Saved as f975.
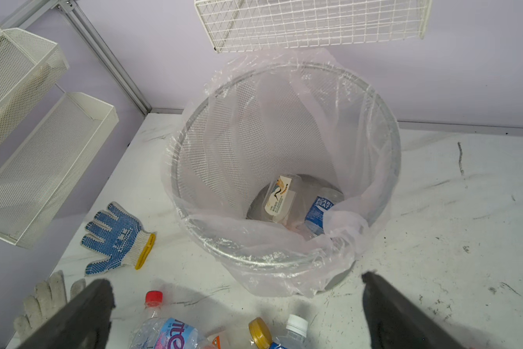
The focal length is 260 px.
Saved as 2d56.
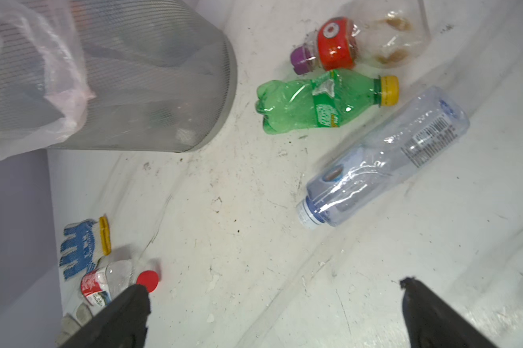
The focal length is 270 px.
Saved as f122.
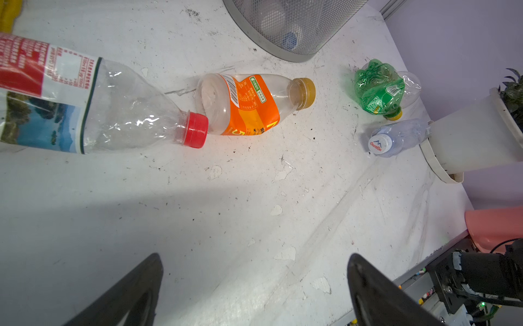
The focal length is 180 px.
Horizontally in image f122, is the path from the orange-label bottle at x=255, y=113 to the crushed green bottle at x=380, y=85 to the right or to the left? right
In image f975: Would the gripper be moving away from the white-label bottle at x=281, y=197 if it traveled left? yes
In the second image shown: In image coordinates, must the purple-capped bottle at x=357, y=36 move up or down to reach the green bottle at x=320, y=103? down
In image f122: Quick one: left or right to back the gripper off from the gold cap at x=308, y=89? left
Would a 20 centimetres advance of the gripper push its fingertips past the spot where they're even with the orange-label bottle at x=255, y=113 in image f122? yes
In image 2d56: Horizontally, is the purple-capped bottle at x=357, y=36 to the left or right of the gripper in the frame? right
